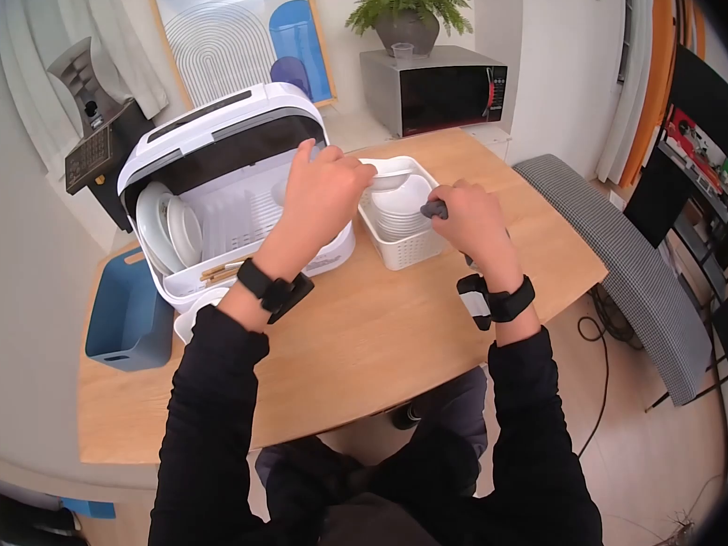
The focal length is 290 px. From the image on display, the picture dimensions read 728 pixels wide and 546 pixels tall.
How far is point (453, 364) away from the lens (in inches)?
15.20

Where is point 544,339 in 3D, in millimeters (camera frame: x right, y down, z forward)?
(216, 80, 288)

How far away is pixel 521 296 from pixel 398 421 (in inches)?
37.47

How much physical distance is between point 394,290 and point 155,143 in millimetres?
449

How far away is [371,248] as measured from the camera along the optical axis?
20.28 inches

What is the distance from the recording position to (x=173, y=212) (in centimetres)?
39.9

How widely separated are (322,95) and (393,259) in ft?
2.677

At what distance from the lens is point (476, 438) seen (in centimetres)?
50.4

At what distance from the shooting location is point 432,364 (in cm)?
38.9

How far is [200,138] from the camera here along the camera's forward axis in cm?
31.6

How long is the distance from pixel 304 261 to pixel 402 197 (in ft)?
0.820

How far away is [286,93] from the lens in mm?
365

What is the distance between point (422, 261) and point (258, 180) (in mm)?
385

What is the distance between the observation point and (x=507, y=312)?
273mm

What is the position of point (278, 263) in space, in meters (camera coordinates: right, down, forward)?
(-0.080, -0.009, 0.264)

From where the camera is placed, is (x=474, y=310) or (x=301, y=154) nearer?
(x=301, y=154)

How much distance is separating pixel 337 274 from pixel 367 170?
231 mm

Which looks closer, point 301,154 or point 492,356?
point 301,154

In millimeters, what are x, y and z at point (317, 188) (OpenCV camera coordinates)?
(-44, -80, 263)

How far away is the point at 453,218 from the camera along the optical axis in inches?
12.65
